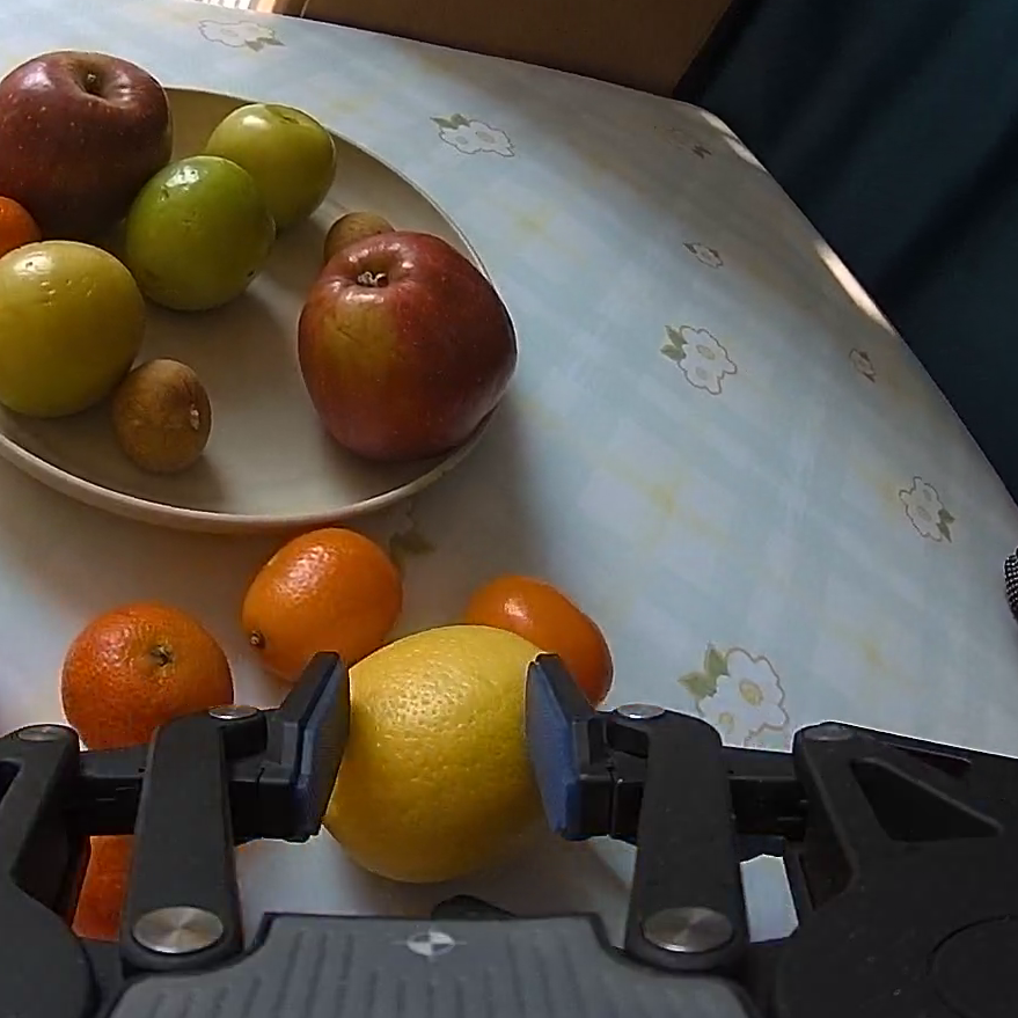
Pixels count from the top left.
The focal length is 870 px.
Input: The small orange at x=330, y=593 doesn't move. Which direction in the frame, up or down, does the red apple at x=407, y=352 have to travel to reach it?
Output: down
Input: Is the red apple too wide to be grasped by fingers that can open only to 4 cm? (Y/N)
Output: Y
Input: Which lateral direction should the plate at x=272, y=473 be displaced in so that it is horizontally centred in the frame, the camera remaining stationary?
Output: right
